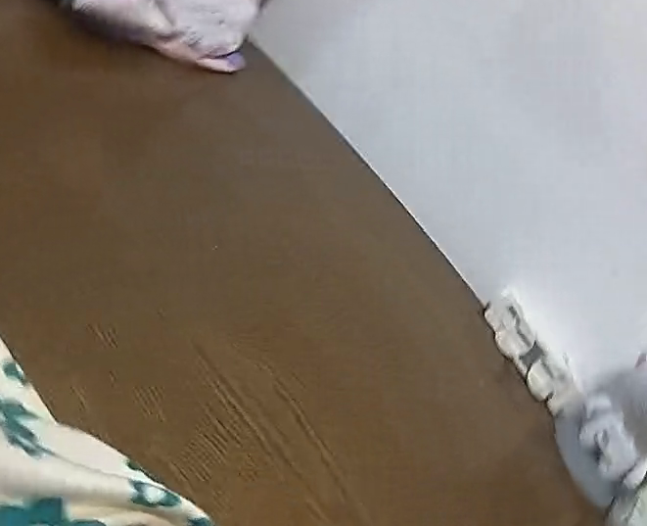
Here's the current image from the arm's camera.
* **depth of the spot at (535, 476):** 18.2 inches
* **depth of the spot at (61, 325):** 9.7 inches
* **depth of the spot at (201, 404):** 10.7 inches
